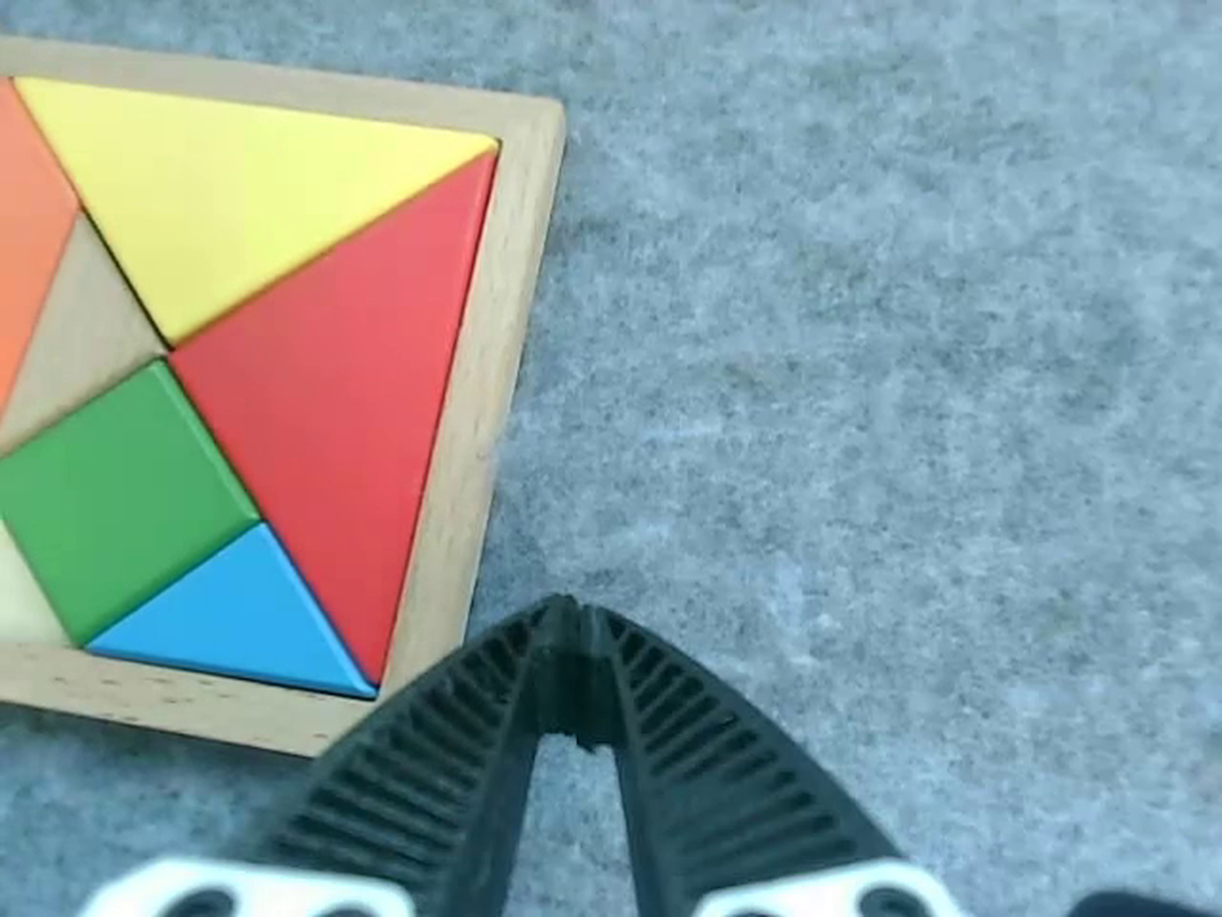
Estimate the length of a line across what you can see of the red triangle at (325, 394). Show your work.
Physical span ≈ 4.7 cm
Edge pixels: (170, 360), (438, 419)
Span in the image = sqrt((438 - 170)^2 + (419 - 360)^2) = 274 px
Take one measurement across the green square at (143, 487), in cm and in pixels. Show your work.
Physical span ≈ 3.4 cm
Edge pixels: (27, 560), (213, 444)
Span in the image = sqrt((213 - 27)^2 + (560 - 444)^2) = 219 px
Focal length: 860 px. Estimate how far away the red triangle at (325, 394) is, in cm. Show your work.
Depth = focal length * physical span / span in the image = 860 * 4.7 / 274 = 14.8 cm
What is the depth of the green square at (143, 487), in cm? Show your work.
Depth = focal length * physical span / span in the image = 860 * 3.4 / 219 = 13.4 cm
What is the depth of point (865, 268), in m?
0.156
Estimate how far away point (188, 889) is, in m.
0.068
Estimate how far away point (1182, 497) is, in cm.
14.5
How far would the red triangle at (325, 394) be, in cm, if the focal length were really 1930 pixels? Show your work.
Depth = focal length * physical span / span in the image = 1930 * 4.7 / 274 = 33.1 cm
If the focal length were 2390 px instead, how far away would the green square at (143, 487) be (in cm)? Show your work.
Depth = focal length * physical span / span in the image = 2390 * 3.4 / 219 = 37.1 cm
